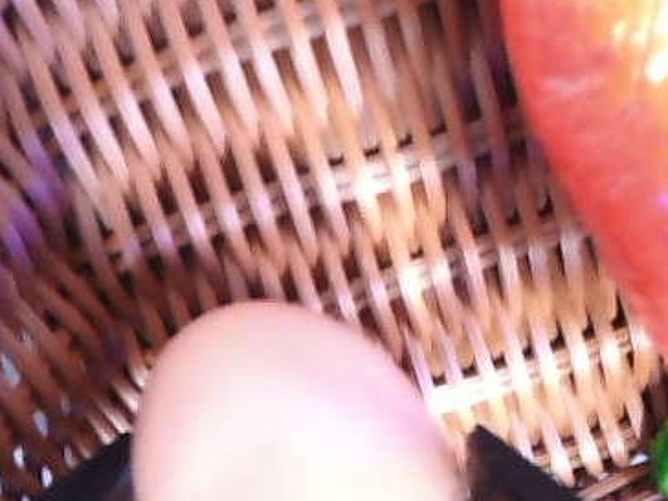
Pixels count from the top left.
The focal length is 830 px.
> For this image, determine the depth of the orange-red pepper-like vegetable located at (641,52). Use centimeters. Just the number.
9.3
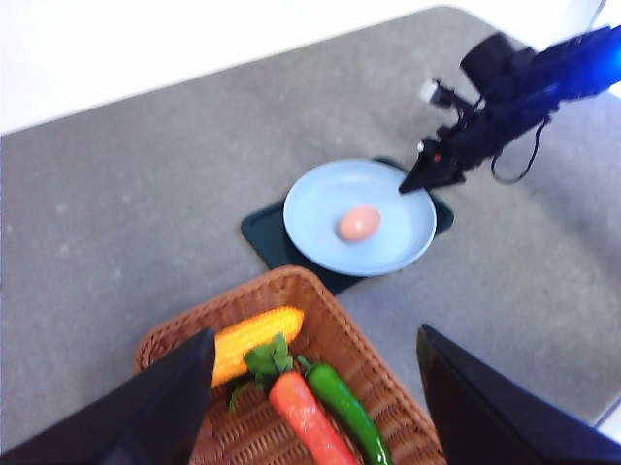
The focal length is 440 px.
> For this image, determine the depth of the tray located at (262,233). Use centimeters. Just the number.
60.0
